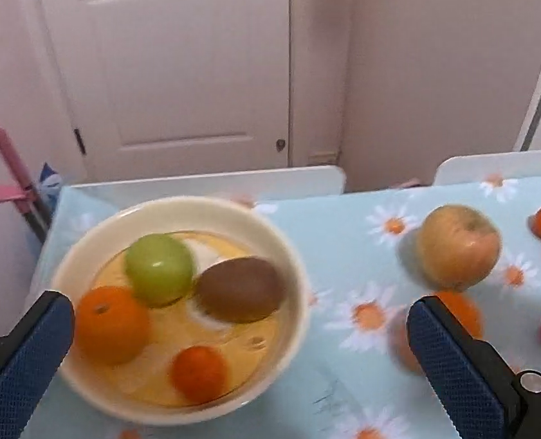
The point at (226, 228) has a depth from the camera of 34.5 centimeters.
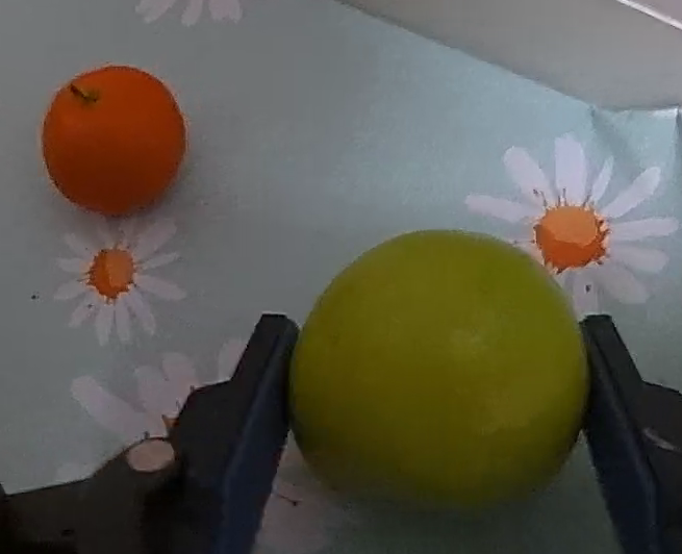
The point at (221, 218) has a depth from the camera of 15.6 centimeters.
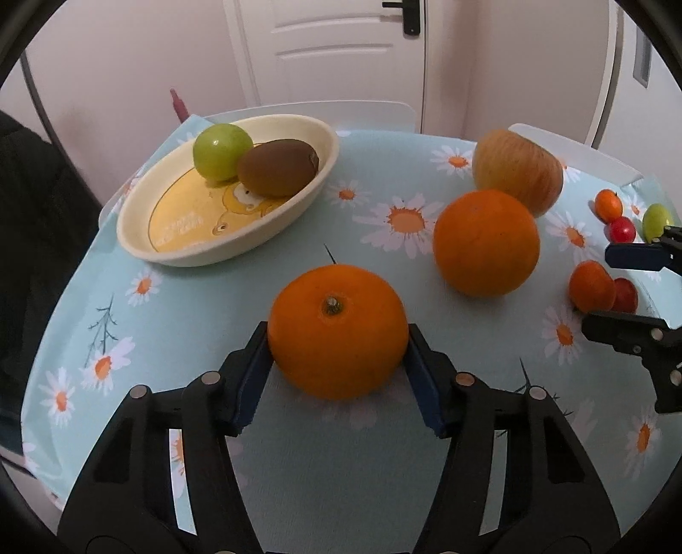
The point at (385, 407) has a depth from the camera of 10.3 centimeters.
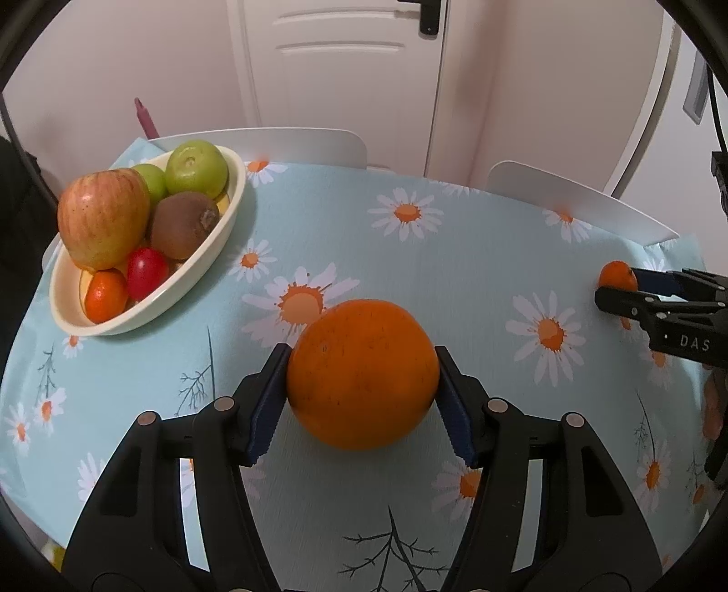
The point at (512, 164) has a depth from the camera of 18.9 centimeters.
